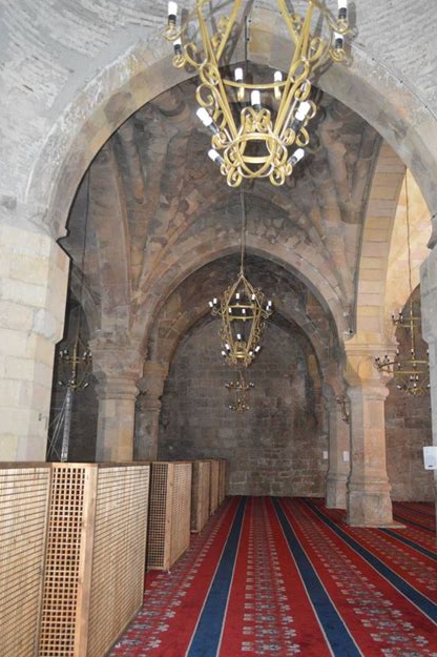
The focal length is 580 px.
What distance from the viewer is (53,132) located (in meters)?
5.07

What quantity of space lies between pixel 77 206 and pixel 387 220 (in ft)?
16.7

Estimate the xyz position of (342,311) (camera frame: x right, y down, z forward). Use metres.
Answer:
(2.24, -0.30, 10.33)

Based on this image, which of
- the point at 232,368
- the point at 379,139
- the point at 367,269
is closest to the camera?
the point at 379,139

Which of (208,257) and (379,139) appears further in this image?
(208,257)

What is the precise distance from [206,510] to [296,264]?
15.6ft

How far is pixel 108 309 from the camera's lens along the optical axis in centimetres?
1052

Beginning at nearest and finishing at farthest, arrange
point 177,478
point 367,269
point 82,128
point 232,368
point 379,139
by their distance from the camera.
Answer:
1. point 82,128
2. point 177,478
3. point 379,139
4. point 367,269
5. point 232,368

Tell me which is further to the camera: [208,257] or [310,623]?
[208,257]

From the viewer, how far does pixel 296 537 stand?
8626 millimetres

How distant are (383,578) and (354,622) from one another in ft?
5.71

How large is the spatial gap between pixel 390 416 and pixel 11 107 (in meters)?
14.2

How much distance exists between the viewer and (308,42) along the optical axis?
14.7 feet

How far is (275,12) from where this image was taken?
221 inches

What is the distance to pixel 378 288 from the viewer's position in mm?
9882

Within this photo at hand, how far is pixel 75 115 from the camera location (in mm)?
5175

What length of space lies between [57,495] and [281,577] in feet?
11.3

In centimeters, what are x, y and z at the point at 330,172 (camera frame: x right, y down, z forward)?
(186, -259, 957)

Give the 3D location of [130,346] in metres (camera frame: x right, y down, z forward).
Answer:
(-1.60, 0.33, 10.52)

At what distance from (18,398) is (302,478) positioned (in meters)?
14.2

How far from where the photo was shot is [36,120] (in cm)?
504

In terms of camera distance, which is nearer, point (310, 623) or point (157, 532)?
point (310, 623)

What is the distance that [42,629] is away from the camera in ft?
9.92
